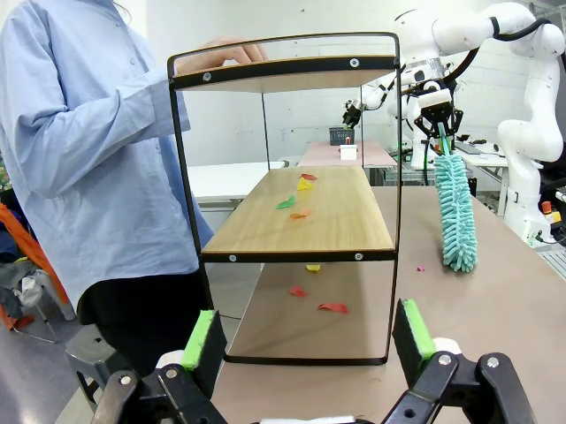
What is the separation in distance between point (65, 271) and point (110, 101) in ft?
0.912

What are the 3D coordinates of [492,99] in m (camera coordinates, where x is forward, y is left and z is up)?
(2.901, -2.287, 1.461)

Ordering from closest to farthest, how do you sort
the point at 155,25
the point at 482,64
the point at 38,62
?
the point at 38,62 < the point at 155,25 < the point at 482,64

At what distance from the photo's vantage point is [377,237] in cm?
32.3

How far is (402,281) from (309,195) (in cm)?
22.3

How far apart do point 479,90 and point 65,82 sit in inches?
148.67

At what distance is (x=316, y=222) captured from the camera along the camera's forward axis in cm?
37.5

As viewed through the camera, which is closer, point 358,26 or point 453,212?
point 453,212

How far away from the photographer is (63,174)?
0.334 metres

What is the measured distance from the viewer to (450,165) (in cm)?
60.0

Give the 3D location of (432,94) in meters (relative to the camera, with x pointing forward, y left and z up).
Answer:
(0.571, -0.293, 0.276)

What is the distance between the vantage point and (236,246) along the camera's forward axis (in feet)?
1.090

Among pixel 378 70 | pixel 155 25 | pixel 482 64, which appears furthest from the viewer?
pixel 482 64

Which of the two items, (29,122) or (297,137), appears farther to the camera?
(297,137)

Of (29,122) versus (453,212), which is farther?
(453,212)

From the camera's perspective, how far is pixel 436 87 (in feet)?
1.896

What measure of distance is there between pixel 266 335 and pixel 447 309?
0.275 m

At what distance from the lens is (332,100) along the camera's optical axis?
3.220m

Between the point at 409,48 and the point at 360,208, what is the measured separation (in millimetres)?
474

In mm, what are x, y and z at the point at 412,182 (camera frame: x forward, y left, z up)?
(1849, -754, 283)

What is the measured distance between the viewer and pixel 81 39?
1.143 ft

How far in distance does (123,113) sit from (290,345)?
36.6cm

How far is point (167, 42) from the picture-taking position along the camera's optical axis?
1.905m
